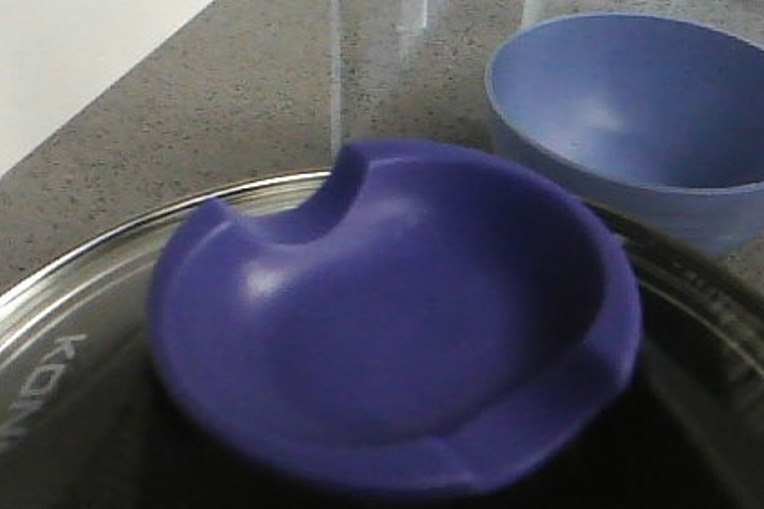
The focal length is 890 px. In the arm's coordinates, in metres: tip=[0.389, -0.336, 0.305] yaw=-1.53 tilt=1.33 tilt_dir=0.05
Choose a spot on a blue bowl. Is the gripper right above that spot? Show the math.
Blue bowl: at (674, 122)
Spot straight below the gripper: (392, 384)
Gap right in the picture ≈ 0.143 m
Gap up in the picture ≈ 0.301 m
Picture right, in the arm's axes = (cos(yaw), sin(yaw)) = (cos(-1.53), sin(-1.53)) = (0.041, -0.999)
Picture up, in the arm's axes = (-sin(yaw), cos(yaw)) = (0.999, 0.041)
Move = gap right × picture right + gap up × picture up = 0.143 × (0.041, -0.999) + 0.301 × (0.999, 0.041) = (0.307, -0.131) m
Target = tip + move = (0.389, -0.336) + (0.307, -0.131) = (0.696, -0.467) m
Length of the move = √(0.307² + (-0.131)²) = 0.334 m
Lined up (within 0.02 m)? 0.334 ≥ 0.02, so no
